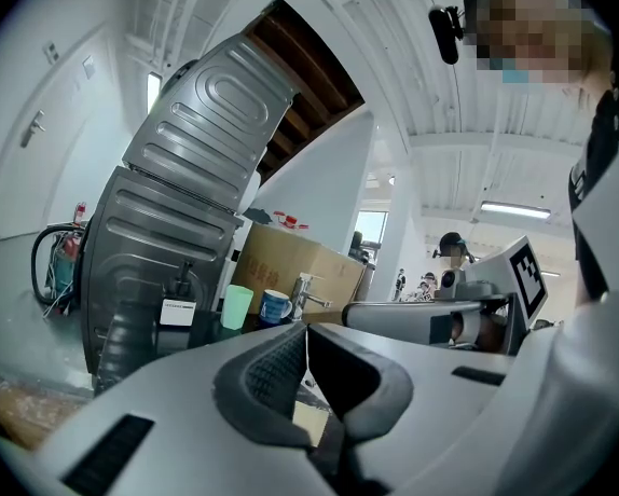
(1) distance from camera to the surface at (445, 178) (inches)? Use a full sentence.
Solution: The range from the camera to the surface at (445, 178) is 76.9 inches.
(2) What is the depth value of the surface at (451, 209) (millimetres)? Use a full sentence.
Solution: The z-distance from the camera to the surface at (451, 209) is 2575 millimetres.
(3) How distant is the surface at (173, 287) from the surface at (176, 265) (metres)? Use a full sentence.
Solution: The distance separating the surface at (176, 265) and the surface at (173, 287) is roughly 0.320 metres.
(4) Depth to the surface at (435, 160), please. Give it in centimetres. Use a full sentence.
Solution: From the lens, the surface at (435, 160) is about 174.6 centimetres away.
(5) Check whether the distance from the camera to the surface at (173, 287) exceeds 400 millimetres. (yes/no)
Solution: no
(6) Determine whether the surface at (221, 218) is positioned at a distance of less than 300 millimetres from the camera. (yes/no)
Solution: no
